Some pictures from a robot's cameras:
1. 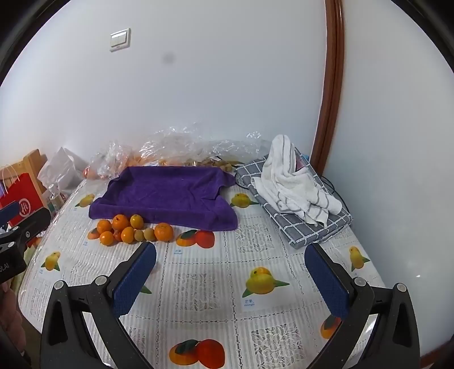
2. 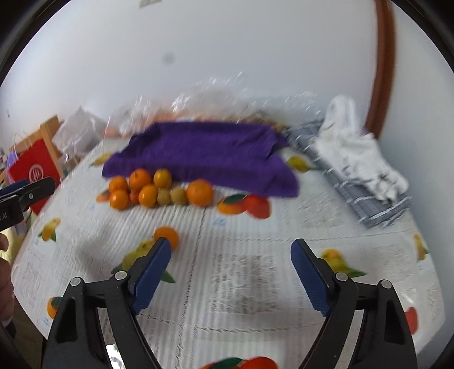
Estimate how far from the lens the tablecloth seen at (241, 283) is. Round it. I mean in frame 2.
0.18 m
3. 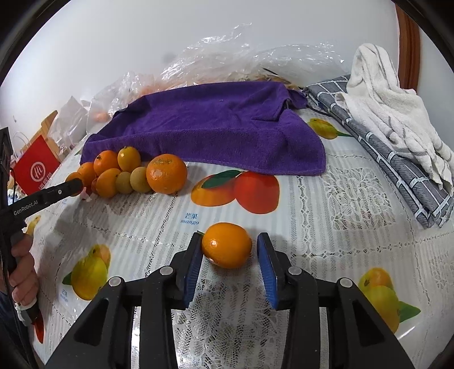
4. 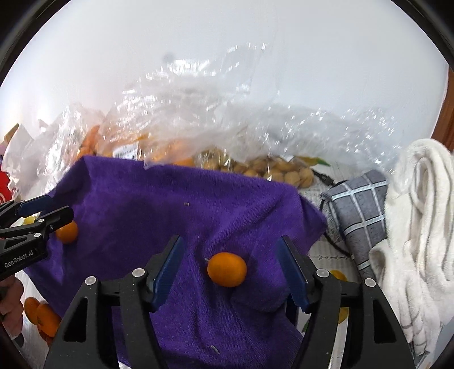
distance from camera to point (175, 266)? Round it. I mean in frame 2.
0.19 m
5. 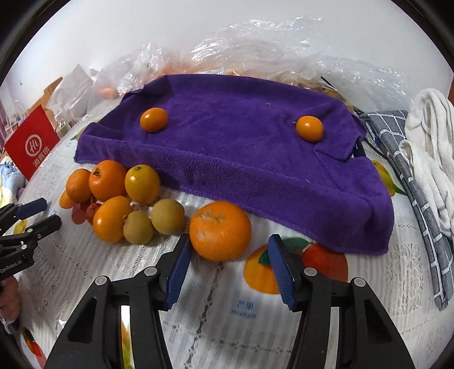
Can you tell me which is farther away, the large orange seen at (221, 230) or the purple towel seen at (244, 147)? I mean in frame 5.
The purple towel
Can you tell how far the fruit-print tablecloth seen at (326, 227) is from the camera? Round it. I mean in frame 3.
0.12 m
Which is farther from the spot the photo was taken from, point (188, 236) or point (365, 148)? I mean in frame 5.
Point (365, 148)
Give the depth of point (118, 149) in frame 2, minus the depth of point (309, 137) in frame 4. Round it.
0.25 m
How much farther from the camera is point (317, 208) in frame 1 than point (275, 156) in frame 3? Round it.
0.22 m
